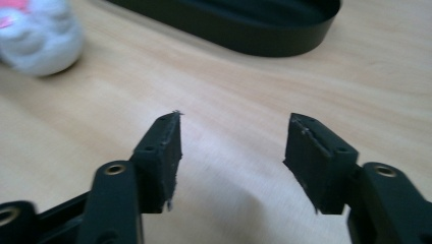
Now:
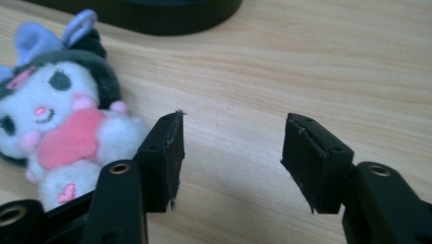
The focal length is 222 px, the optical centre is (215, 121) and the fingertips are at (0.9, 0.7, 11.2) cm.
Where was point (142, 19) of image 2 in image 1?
[236, 36]
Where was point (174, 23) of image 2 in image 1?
[267, 45]
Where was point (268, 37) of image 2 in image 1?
[355, 71]
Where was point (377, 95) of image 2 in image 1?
out of view
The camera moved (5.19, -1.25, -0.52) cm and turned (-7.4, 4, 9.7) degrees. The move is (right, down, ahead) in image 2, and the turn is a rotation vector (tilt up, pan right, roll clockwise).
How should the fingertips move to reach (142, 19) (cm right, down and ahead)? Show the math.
Same point in image 1: (236, 36)
Lens distortion: small
Corrected for the turn = (236, 36) rotated by (7.4, -4, -9.7) degrees = (203, 0)
Parallax in x = 203 − 142 = 61 px
Pixels from centre = 203 − 215 = -12 px
Depth = (focal length × move right − pixels from centre × move ahead) / parallax = (222 × 5.19 − (-12) × (-0.52)) / 61 = (1152.18 − 6.24) / 61 = 1145.94 / 61 = 18.8 cm
Right of the camera = (x − centre x) × depth / focal length = (142 − 215) × 18.8 / 222 = -6.2 cm
Down from the camera = (y − centre y) × depth / focal length = (19 − 121) × 18.8 / 222 = -8.6 cm
From the fingertips = (right, down, depth) − fingertips = (-6.2, -8.6, 18.8) − (0.9, 0.7, 11.2) = (-7.1, -9.3, 7.6) cm
Would the fingertips close on that exact spot? no
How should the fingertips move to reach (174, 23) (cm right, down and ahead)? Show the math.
Same point in image 1: (267, 45)
Lens distortion: small
Corrected for the turn = (267, 45) rotated by (7.4, -4, -9.7) degrees = (237, 6)
Parallax in x = 237 − 174 = 63 px
Pixels from centre = 237 − 215 = 22 px
Depth = (focal length × move right − pixels from centre × move ahead) / parallax = (222 × 5.19 − 22 × (-0.52)) / 63 = (1152.18 − (-11.44)) / 63 = 1163.62 / 63 = 18.5 cm
Right of the camera = (x − centre x) × depth / focal length = (174 − 215) × 18.5 / 222 = -3.4 cm
Down from the camera = (y − centre y) × depth / focal length = (23 − 121) × 18.5 / 222 = -8.2 cm
From the fingertips = (right, down, depth) − fingertips = (-3.4, -8.2, 18.5) − (0.9, 0.7, 11.2) = (-4.3, -8.9, 7.3) cm
Would the fingertips close on that exact spot? no
